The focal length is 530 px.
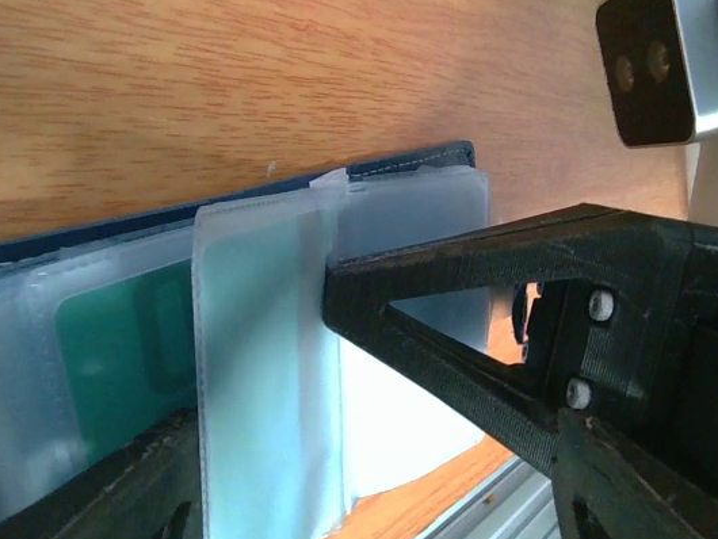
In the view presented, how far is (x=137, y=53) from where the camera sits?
0.314 feet

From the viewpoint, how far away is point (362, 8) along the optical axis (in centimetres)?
13.1

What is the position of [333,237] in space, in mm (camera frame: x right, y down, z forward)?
(-6, -8, 132)

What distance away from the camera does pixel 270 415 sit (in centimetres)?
11.5

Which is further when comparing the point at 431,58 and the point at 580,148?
the point at 580,148

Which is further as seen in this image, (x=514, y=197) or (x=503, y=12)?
(x=514, y=197)

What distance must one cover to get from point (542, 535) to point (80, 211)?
323 mm

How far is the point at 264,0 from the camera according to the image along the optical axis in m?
0.112

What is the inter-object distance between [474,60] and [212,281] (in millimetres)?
122

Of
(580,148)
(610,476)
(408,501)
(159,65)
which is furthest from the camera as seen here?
(580,148)

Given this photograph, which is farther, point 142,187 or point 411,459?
point 411,459

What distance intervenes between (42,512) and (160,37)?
0.079 m

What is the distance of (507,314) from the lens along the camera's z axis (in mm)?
226

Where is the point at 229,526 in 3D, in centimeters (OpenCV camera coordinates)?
(-2.5, 5.0, 10.6)

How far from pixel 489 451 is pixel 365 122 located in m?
0.170

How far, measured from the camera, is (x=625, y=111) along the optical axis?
0.143 metres

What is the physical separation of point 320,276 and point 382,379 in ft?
0.136

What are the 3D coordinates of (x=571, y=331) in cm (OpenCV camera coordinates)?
(4.9, 1.4, 12.0)

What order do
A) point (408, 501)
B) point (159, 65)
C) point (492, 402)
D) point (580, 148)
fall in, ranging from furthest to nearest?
point (580, 148)
point (408, 501)
point (492, 402)
point (159, 65)

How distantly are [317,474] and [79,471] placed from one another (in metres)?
0.059

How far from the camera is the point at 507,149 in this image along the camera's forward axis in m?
0.198

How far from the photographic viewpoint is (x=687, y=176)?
0.411 meters

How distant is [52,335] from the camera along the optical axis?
8.8 cm
